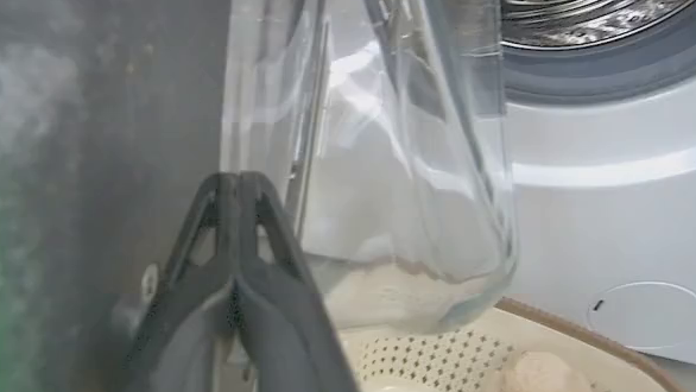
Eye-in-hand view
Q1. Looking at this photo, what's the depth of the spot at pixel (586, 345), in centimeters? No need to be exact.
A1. The camera is 58 cm from the spot at pixel (586, 345).

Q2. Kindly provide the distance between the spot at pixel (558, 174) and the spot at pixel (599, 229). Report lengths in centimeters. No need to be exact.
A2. That's roughly 8 cm.

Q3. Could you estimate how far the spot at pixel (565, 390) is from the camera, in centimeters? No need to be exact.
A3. It's roughly 55 cm from the lens.

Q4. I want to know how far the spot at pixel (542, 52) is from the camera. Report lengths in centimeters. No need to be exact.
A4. I'd estimate 56 cm.

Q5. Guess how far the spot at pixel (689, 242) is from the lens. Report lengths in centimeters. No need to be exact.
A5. About 62 cm from the camera.

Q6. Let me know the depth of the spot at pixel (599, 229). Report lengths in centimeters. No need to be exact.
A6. I'd estimate 62 cm.

